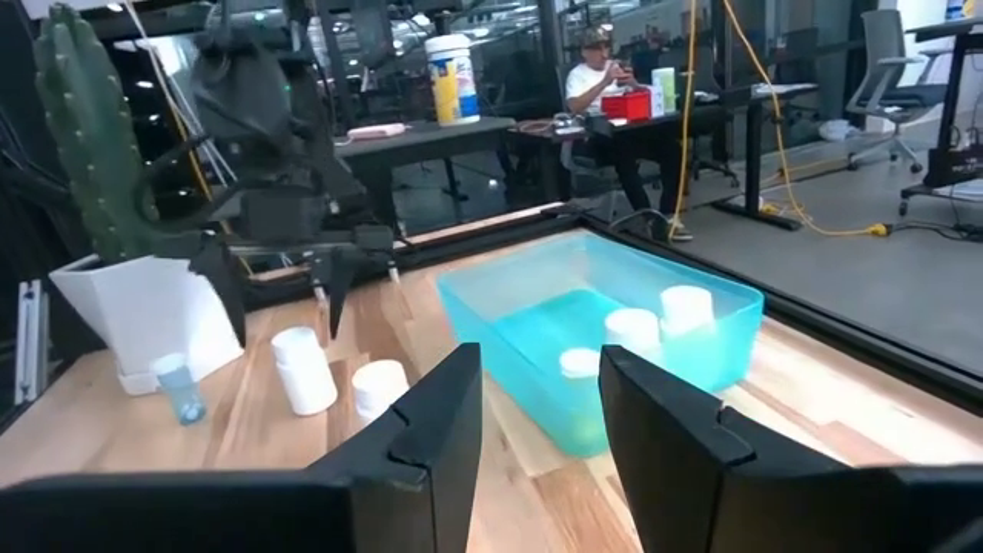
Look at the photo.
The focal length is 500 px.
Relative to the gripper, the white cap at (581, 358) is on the right.
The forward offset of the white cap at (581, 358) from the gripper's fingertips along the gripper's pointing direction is 20.1 cm.
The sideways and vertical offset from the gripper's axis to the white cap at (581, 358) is 4.3 cm right and 11.4 cm down.
